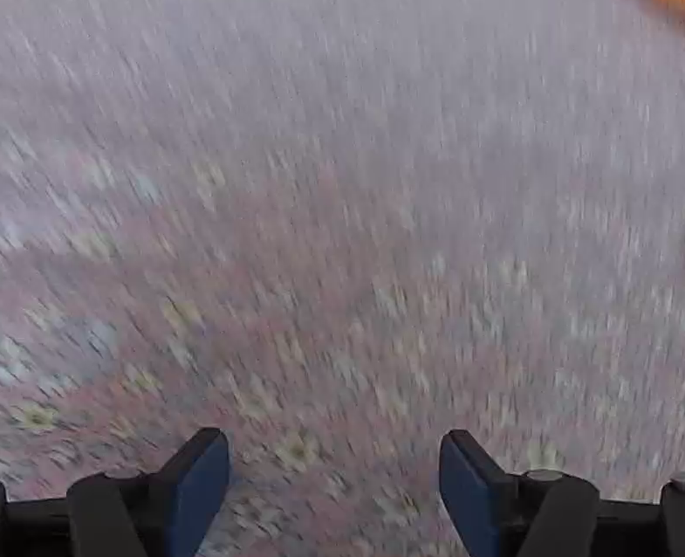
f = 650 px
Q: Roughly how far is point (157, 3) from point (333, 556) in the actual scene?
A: Around 11.0 in.
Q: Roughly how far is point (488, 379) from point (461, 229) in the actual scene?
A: Around 2.5 in.
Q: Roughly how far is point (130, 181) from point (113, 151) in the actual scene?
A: Around 0.7 in.
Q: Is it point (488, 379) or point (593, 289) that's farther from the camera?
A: That's point (593, 289).
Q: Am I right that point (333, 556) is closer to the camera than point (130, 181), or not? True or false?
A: True
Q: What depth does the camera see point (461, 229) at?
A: Maybe 9.1 in.
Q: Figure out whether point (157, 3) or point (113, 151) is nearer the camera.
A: Point (113, 151) is closest.
